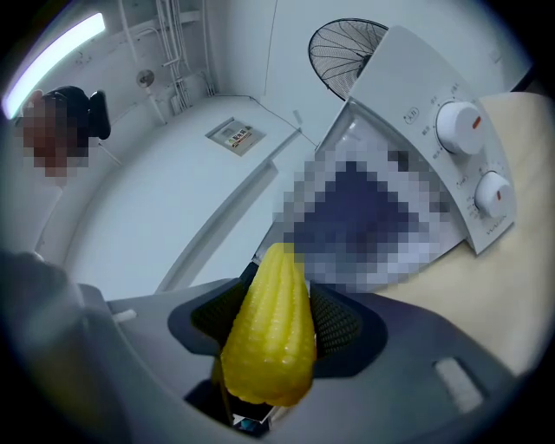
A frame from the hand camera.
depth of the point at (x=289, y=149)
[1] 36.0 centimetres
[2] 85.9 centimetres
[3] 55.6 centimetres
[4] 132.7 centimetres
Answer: 4
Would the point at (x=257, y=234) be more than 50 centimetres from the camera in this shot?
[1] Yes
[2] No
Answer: 1
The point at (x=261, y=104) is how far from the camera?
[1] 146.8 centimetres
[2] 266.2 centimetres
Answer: 1
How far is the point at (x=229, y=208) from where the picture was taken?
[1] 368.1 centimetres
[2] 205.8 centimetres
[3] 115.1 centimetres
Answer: 3
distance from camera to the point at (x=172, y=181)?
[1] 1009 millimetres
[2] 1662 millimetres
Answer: 1
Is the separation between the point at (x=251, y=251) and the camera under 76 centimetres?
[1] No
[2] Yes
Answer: 1
